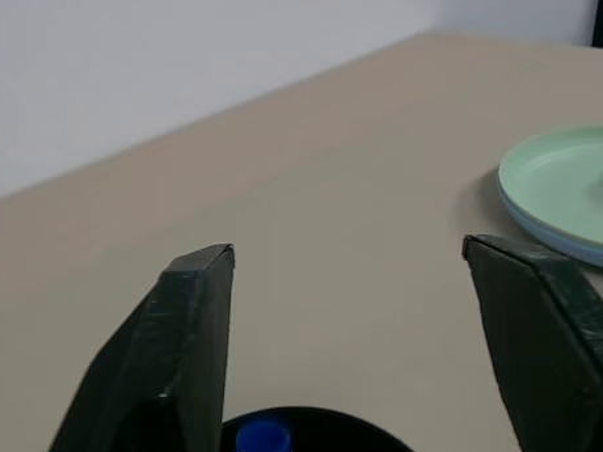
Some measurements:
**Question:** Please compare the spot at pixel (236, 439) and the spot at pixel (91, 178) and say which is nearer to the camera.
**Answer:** The spot at pixel (236, 439).

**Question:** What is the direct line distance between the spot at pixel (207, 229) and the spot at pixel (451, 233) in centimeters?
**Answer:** Approximately 19.1 centimetres.

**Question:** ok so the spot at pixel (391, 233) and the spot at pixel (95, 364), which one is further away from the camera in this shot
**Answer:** The spot at pixel (391, 233).

